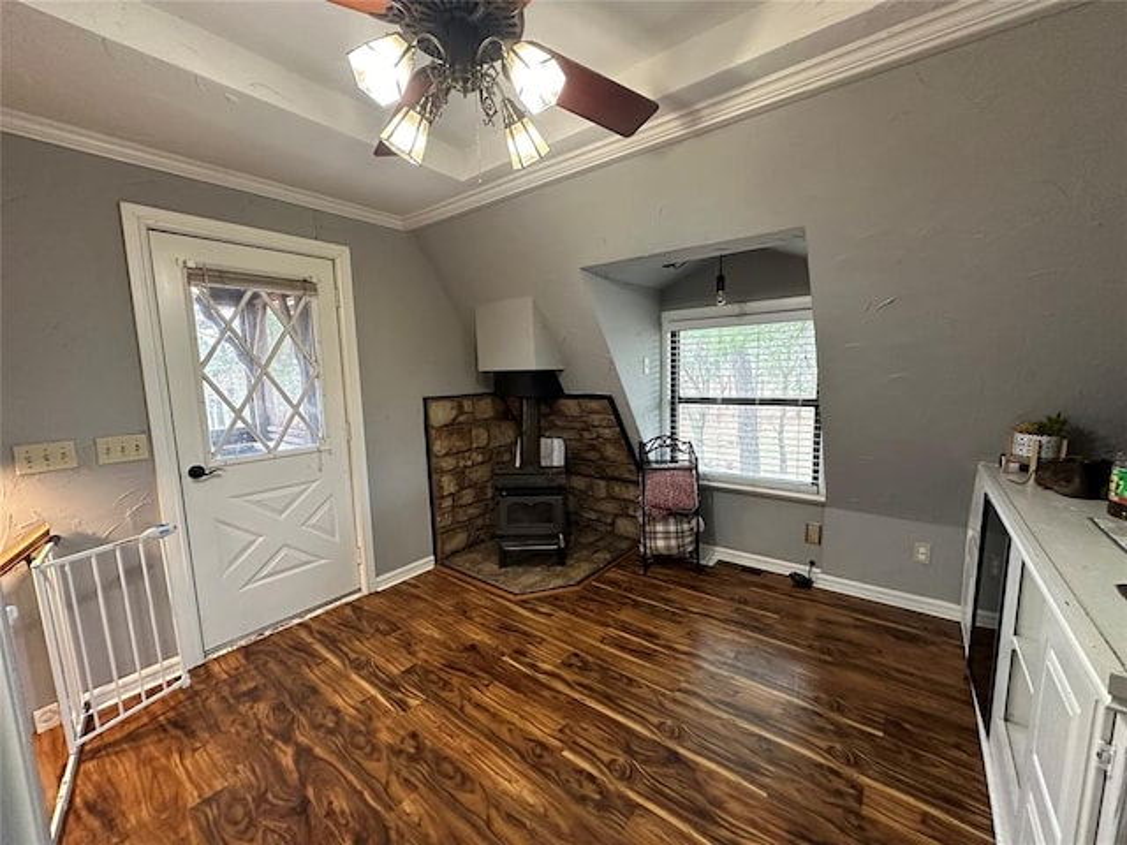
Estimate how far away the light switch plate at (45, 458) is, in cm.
185.0
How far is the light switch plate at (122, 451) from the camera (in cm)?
203.9
